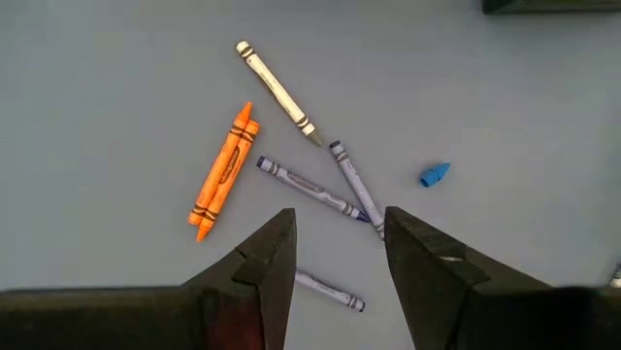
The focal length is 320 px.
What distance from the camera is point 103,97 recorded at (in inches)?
8.36

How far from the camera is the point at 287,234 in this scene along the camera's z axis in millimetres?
84

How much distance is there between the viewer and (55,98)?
0.209 meters

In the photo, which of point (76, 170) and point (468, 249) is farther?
point (76, 170)

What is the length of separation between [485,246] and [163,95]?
0.266 metres

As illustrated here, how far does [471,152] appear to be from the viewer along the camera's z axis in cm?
24.3

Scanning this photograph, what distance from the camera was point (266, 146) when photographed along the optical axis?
0.226m

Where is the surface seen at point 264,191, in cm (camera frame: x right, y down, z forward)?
(-3.2, 1.2, 22.7)

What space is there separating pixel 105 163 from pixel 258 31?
14.0 cm

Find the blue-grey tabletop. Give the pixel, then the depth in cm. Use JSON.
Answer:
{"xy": [115, 97], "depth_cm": 21.3}

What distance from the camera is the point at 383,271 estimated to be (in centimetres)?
24.1

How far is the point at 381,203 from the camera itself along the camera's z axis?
237 mm

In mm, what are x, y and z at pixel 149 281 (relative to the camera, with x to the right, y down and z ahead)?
(-114, 76, 223)

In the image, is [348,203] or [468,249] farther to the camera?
[348,203]

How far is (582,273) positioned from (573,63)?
171 millimetres

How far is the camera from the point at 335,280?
0.778ft
